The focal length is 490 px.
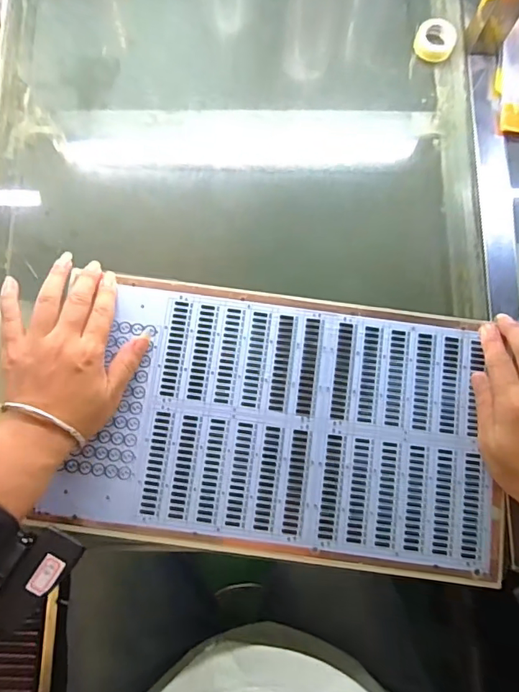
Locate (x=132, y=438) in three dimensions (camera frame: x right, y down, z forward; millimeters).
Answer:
(-108, 79, 413)

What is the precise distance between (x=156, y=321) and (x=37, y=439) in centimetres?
13.9

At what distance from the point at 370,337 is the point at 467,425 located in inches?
4.41

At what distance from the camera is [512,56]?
1.596ft

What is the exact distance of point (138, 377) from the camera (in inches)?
16.70

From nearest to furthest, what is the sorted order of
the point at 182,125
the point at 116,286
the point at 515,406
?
the point at 515,406 < the point at 116,286 < the point at 182,125

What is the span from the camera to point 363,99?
493 mm

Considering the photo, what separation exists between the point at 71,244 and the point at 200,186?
0.427 feet

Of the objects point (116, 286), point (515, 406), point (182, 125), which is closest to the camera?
point (515, 406)

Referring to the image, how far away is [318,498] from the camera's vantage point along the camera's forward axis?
40.8 cm

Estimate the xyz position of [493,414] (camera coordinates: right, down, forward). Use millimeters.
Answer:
(191, 56, 400)

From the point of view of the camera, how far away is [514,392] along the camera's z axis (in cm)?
39.0

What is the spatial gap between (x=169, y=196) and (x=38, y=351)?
0.19 m

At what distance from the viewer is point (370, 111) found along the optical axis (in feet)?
1.61

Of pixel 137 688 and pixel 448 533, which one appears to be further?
pixel 137 688

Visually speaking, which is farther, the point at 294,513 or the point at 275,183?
the point at 275,183

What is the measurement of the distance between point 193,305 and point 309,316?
0.10 meters

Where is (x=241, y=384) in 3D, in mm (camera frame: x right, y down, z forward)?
(-16, 34, 426)

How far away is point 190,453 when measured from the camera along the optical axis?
1.353ft

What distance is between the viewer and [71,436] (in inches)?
14.65

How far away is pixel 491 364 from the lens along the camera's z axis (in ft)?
1.37

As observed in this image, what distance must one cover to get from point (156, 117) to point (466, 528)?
0.47 metres

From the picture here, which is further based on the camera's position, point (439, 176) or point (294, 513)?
point (439, 176)
